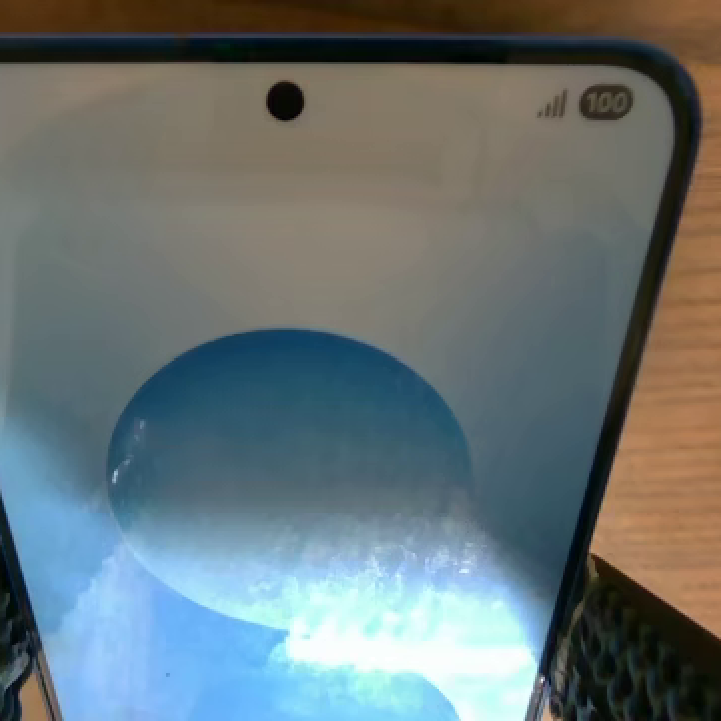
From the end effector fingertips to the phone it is 54 mm.
